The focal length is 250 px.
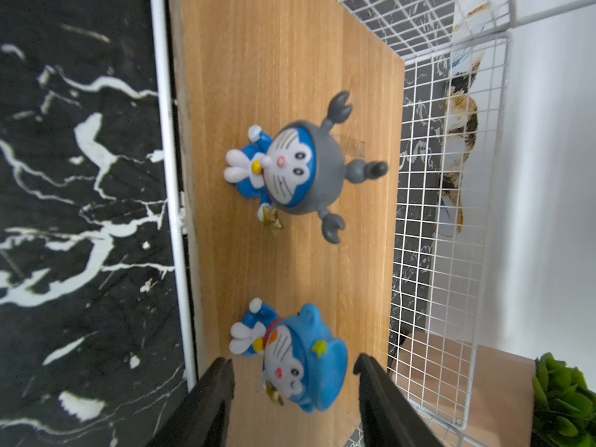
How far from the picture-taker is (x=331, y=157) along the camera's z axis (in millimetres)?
84

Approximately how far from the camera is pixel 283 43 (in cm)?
11.4

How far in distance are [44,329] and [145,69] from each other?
0.084 metres

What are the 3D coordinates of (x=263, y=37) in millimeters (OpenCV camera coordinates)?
(-15, -73, 105)

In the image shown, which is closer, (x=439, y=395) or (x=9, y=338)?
(x=9, y=338)

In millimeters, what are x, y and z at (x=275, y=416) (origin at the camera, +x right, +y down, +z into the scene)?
(-13, 102, 140)

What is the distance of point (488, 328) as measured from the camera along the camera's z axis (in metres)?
0.376

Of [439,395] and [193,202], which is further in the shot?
[439,395]

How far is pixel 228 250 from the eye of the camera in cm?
10.5

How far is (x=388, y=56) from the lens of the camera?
18.7 cm

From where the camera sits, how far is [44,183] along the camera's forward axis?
0.072 metres

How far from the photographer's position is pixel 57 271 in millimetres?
76

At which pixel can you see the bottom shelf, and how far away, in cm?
(277,58), 11.2 cm

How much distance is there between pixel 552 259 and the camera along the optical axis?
32.4cm

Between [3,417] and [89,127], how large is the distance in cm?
8.3

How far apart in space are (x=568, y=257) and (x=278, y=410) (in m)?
0.394

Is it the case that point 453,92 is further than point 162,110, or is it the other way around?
point 453,92

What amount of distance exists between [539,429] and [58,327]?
1.064ft
